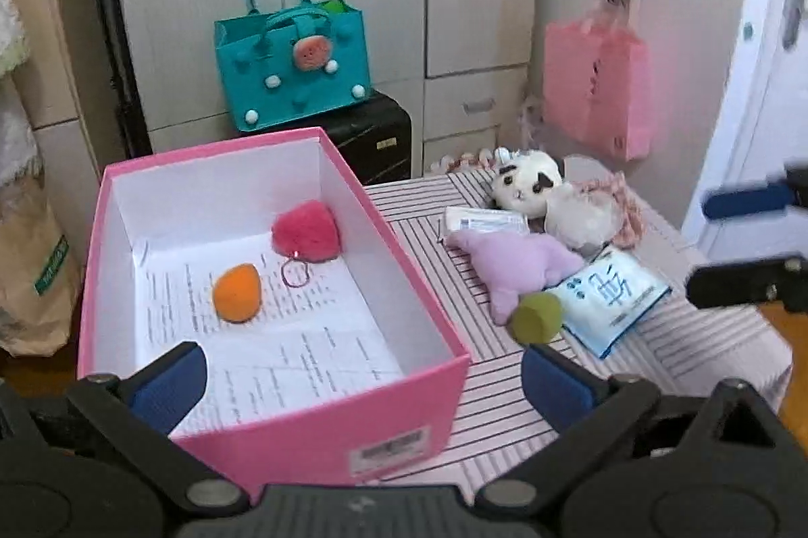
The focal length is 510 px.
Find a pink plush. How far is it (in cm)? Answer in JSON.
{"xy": [305, 232], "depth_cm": 46.2}
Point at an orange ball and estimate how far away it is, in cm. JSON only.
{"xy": [237, 293], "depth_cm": 40.2}
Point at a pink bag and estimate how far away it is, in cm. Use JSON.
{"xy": [597, 73], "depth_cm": 101.3}
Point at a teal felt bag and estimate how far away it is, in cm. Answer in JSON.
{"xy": [289, 65], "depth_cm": 93.6}
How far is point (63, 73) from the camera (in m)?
1.015
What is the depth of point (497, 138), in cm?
147.1
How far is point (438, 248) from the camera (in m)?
0.493
